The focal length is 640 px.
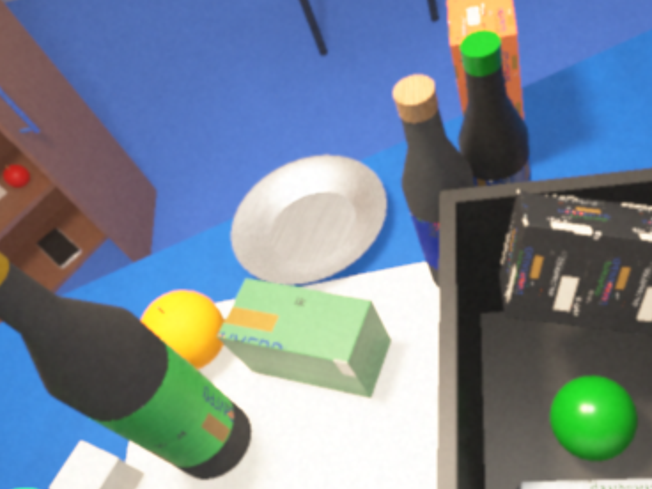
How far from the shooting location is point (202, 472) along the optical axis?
1.872 feet

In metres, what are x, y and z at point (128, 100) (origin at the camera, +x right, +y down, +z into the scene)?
(-0.664, -0.485, 2.362)

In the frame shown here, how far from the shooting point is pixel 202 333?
0.62 meters

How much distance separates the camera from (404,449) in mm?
544

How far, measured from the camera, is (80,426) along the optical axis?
0.67 meters

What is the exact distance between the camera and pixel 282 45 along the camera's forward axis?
229.0cm

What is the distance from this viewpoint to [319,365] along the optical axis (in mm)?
554

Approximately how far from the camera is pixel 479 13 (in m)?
0.59

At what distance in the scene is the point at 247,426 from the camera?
23.44 inches

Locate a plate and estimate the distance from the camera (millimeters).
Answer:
(309, 220), 734 millimeters

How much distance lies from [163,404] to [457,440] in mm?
230

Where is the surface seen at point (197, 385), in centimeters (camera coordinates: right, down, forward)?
(-10.2, 11.4, 52.4)
